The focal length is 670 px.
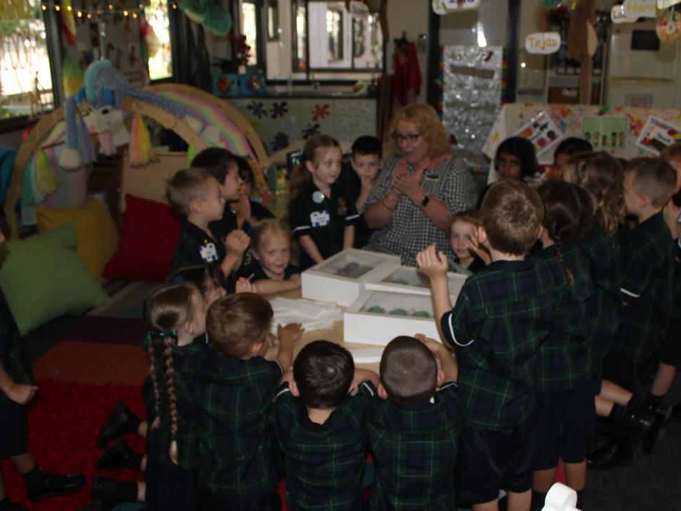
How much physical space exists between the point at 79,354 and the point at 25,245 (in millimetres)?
823

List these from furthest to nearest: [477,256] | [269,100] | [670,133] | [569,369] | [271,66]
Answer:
1. [271,66]
2. [269,100]
3. [670,133]
4. [477,256]
5. [569,369]

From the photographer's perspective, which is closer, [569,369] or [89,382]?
[569,369]

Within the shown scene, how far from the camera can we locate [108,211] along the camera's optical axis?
16.9ft

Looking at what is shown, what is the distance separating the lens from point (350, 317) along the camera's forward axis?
225 cm

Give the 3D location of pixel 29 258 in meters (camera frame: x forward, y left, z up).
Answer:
(4.10, 1.85, -0.02)

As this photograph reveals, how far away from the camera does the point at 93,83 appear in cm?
394

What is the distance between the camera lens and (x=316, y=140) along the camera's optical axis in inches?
121

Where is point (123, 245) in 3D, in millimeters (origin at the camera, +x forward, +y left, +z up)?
(4849, 1535, 68)

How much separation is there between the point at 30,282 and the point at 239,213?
5.47 ft

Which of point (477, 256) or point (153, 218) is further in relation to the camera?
point (153, 218)

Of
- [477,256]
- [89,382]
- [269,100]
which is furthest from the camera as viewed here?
[269,100]

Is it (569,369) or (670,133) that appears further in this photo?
(670,133)

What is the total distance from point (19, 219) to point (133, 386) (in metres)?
2.10

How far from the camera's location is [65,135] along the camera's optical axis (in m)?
4.04

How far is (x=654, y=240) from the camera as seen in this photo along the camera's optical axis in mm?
2556

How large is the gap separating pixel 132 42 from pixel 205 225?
4546mm

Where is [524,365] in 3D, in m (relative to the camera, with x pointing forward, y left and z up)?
(1.92, -0.53, -0.32)

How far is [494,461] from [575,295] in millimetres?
576

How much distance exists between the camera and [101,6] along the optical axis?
5.82 metres

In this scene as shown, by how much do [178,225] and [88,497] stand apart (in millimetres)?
2526

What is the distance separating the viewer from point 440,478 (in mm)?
1864

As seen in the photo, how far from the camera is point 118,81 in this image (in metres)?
3.97
